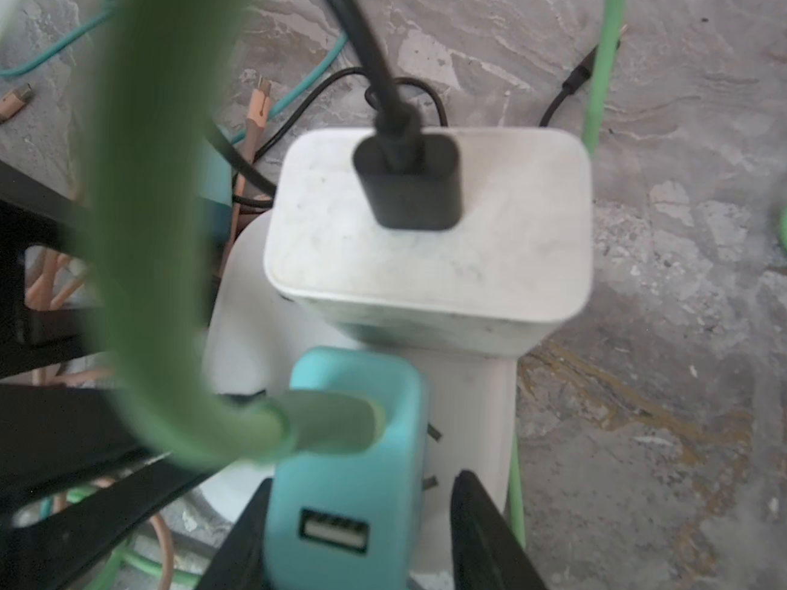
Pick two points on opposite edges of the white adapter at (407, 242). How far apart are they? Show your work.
Actual size: about 5.8 cm
Edges: (267, 242), (591, 242)
Size in the image = 591 - 267 = 324 px
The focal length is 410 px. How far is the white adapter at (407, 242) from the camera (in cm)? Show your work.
Distance = focal length * actual size / size in the image = 410 * 5.8 / 324 = 7.3 cm
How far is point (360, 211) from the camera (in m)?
0.08
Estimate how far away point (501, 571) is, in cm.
6.5
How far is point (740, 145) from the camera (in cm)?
14.3
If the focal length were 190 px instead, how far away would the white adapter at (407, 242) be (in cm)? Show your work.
Distance = focal length * actual size / size in the image = 190 * 5.8 / 324 = 3.4 cm
